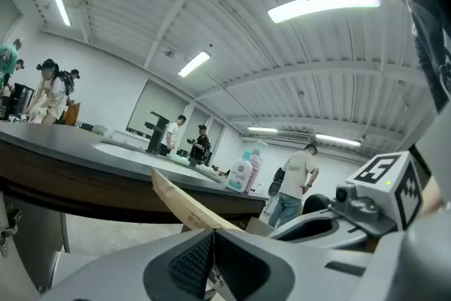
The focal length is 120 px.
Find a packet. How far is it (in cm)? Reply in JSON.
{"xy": [183, 201], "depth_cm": 11.8}
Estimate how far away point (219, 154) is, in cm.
495.5
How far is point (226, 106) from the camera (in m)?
3.905
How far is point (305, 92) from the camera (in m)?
1.932
